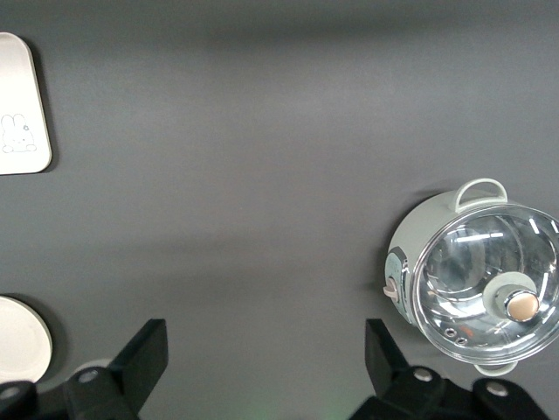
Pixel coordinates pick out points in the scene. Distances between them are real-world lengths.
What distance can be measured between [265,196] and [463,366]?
506 millimetres

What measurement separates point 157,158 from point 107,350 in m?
0.393

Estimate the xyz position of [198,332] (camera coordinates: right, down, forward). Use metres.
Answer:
(-0.159, 0.231, 0.646)

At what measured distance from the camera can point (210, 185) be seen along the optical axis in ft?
1.922

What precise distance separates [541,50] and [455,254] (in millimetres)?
349

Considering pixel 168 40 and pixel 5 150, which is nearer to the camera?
pixel 168 40

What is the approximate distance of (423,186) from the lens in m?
0.579

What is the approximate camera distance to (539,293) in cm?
50.0

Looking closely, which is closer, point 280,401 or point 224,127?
point 224,127

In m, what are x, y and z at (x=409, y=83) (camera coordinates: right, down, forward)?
(0.206, -0.207, 0.544)

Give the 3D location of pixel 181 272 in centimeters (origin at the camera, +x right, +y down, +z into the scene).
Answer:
(-18.5, 11.2, 62.1)

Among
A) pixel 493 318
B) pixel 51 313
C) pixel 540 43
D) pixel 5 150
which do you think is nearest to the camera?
pixel 493 318

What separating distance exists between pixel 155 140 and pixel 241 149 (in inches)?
5.81

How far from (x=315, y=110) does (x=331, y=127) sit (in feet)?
0.123

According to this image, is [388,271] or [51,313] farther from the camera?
[51,313]

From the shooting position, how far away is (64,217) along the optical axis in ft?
1.980

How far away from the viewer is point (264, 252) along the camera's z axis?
610 mm

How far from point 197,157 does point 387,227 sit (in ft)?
1.152

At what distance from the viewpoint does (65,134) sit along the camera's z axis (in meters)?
0.572

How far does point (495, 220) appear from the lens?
52.5cm

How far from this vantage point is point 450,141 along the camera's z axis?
1.844 feet

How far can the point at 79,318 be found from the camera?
0.645 meters

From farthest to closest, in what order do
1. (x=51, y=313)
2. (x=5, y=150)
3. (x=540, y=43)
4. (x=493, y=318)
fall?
(x=51, y=313)
(x=5, y=150)
(x=540, y=43)
(x=493, y=318)
